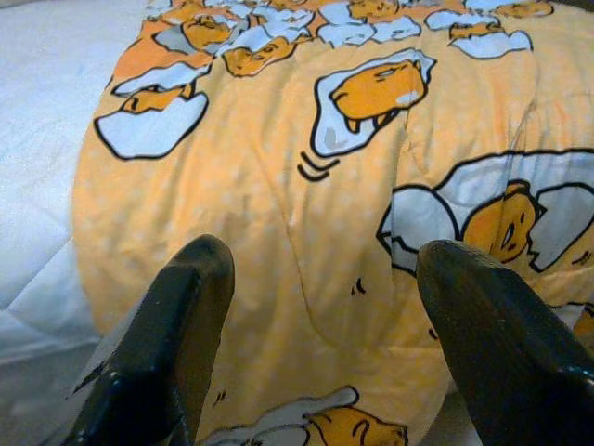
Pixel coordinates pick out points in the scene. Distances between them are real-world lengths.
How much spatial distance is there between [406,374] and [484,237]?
0.183 meters

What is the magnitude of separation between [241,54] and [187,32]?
0.202 meters

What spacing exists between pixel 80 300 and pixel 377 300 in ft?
0.947

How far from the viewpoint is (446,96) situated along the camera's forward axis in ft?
1.460

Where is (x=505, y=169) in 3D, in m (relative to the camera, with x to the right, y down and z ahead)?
(0.215, -0.052, 0.391)

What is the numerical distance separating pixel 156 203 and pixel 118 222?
0.041 m

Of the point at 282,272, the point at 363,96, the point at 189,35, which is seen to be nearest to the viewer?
the point at 282,272

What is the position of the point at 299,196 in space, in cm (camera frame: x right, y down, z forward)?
(0.1, -2.2, 36.6)

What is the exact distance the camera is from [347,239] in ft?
1.216

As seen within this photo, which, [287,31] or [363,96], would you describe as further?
[287,31]

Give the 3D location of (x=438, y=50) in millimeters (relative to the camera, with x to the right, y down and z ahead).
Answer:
(208, -249, 557)

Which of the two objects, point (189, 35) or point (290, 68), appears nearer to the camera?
point (290, 68)

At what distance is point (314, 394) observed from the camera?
477 millimetres

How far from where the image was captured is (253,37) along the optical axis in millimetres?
663

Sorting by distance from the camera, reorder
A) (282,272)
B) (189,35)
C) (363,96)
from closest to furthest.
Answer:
(282,272) < (363,96) < (189,35)

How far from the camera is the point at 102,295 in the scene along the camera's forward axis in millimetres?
361

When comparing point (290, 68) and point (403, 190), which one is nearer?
point (403, 190)

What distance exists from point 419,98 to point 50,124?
1.568ft

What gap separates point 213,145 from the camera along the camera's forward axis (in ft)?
1.318

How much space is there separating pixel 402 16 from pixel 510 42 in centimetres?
22.3

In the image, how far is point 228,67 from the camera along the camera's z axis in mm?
526

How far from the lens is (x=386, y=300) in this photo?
1.251ft

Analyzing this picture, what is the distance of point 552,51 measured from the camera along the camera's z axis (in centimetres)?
54.3
